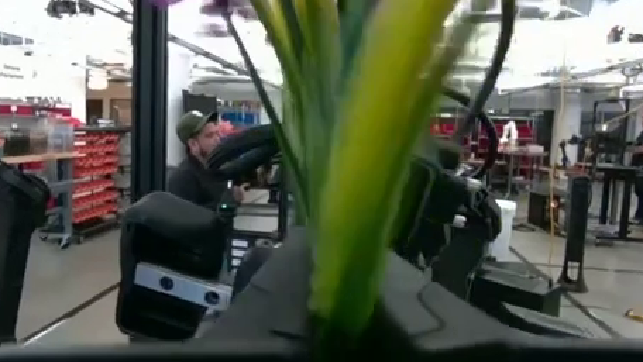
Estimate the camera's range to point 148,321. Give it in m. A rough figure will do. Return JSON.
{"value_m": 0.2}
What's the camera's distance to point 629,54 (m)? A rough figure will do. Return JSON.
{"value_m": 4.9}
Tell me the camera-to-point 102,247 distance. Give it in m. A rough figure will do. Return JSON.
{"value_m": 4.2}
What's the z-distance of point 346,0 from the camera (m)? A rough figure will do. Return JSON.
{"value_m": 0.1}
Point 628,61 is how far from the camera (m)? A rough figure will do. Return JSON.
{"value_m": 4.9}
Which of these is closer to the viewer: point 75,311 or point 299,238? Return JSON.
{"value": "point 299,238"}
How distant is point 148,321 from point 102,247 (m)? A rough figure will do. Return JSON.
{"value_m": 4.6}
